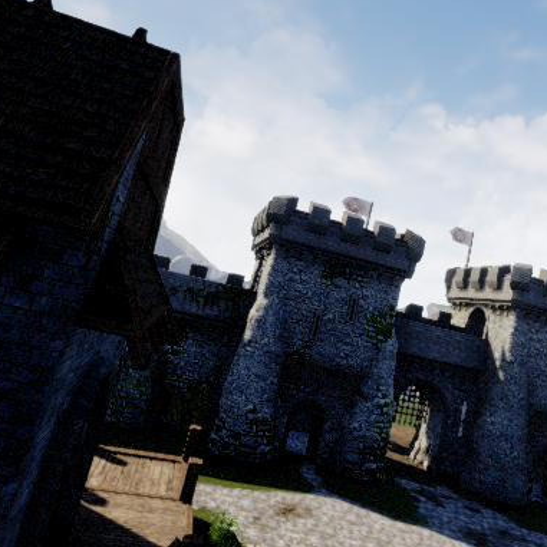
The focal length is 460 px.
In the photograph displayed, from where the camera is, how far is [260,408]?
3074 cm

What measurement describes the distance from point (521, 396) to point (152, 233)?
33.4m

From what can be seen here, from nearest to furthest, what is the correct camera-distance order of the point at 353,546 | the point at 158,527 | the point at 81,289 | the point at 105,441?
the point at 81,289 → the point at 158,527 → the point at 353,546 → the point at 105,441

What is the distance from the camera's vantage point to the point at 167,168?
10.5 metres

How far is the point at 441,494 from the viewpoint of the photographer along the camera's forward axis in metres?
32.0

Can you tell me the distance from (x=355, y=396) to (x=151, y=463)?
19821mm

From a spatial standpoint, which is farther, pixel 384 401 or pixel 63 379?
pixel 384 401

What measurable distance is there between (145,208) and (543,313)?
35426mm

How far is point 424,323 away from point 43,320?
38.8 m

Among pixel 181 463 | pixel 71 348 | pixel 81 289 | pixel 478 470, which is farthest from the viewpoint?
pixel 478 470

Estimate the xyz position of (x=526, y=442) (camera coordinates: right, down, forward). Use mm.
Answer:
(19388, 12787, 34588)

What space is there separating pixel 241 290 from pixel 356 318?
8.54m

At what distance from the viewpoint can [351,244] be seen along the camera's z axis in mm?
32365

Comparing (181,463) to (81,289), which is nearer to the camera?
(81,289)

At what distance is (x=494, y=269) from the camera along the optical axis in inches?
1464

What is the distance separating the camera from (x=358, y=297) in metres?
32.8

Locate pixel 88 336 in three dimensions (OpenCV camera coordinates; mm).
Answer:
(-2645, 869, 7195)

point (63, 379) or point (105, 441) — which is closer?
point (63, 379)

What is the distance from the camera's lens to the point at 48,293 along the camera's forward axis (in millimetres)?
5447

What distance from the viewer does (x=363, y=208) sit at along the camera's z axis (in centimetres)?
4248

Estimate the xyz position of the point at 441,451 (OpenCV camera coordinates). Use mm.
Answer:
(13550, 13986, 36948)

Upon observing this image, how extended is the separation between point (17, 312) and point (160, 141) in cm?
437

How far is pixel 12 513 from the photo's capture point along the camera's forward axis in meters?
5.69
